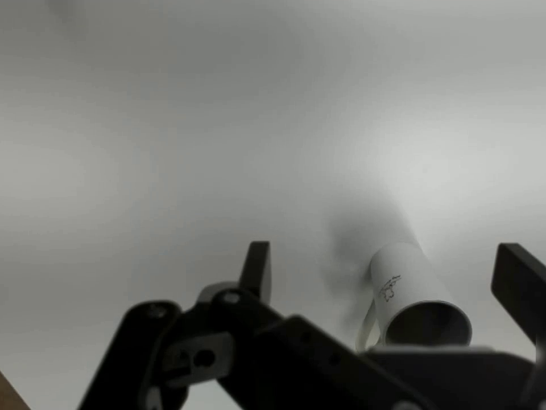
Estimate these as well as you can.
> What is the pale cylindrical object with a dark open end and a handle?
A mug
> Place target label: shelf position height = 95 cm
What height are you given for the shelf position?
95 cm
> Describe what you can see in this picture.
A white mug with a small dark drawing on its side is on a plain pale surface, with the black parts of your gripper in the foreground.
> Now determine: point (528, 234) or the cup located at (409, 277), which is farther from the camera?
point (528, 234)
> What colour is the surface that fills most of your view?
Light grey or white
